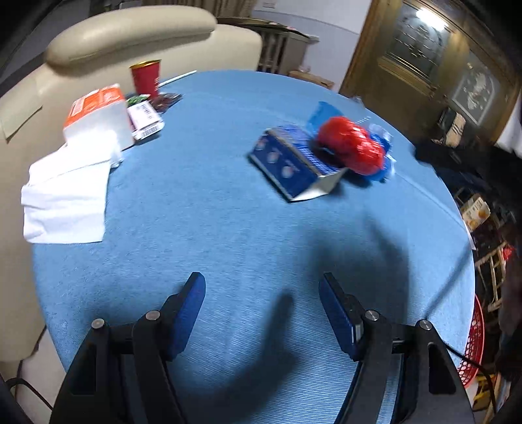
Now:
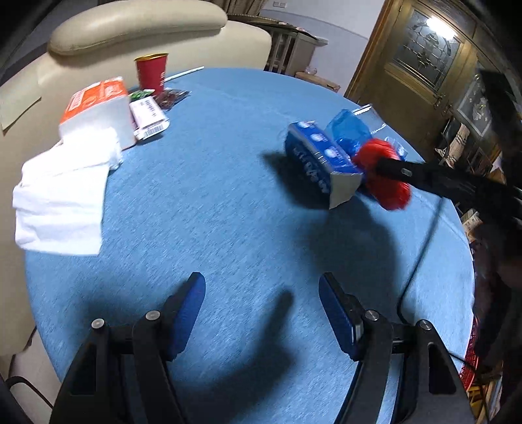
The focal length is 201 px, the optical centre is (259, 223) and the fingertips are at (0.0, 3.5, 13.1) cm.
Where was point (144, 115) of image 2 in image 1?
[140, 118]
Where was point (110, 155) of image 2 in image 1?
[111, 154]
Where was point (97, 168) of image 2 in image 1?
[99, 165]
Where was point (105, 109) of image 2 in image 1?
[105, 114]
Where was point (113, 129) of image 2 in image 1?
[113, 131]
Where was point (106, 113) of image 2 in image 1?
[106, 117]
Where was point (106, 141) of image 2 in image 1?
[107, 142]
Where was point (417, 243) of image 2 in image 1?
[408, 233]
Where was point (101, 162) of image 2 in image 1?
[103, 160]
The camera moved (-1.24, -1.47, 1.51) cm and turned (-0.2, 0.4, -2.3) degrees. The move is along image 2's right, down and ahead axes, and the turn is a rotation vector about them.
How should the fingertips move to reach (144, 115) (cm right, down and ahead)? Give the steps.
Same point in image 1: (140, 118)
Lens distortion: too large to triangulate
Depth by eye ≈ 21.2 cm
Right of the camera ≈ -15.8 cm
Down from the camera ≈ -14.7 cm
From the fingertips = (right, down, depth) - fingertips = (-15.8, -14.7, 21.2) - (0.0, 3.5, 13.1) = (-15.8, -18.2, 8.1) cm
Between the fingers? no
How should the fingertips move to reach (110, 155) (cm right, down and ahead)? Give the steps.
Same point in image 1: (111, 154)
Lens distortion: too large to triangulate
Depth by eye ≈ 14.9 cm
Right of the camera ≈ -14.7 cm
Down from the camera ≈ -6.7 cm
From the fingertips = (right, down, depth) - fingertips = (-14.7, -6.7, 14.9) - (0.0, 3.5, 13.1) = (-14.7, -10.2, 1.8) cm
Between the fingers? no
